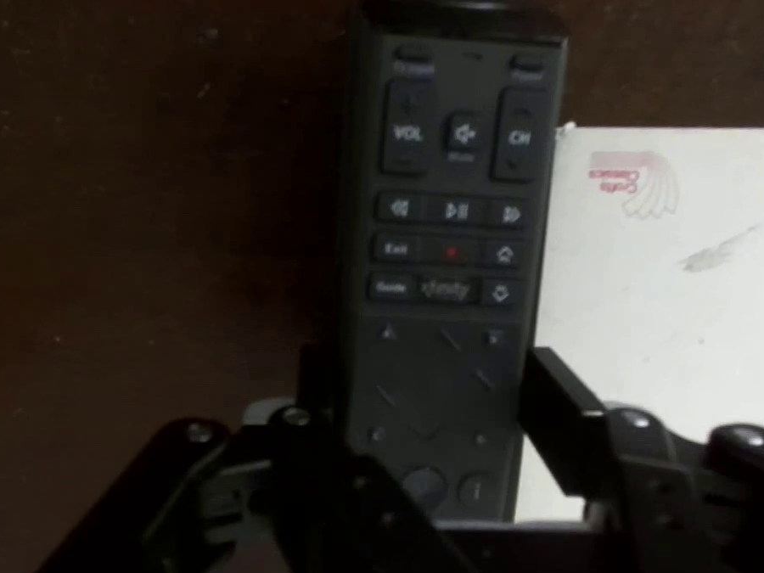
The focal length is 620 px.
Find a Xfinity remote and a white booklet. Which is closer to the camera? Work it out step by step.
Xfinity remote: pixel (457, 62), depth ≈ 13.3 cm
White booklet: pixel (695, 302), depth ≈ 18.9 cm
Comparison: 13.3 < 18.9
Answer: Xfinity remote
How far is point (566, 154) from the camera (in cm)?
17.5
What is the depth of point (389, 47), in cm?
13.2
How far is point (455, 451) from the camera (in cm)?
15.5
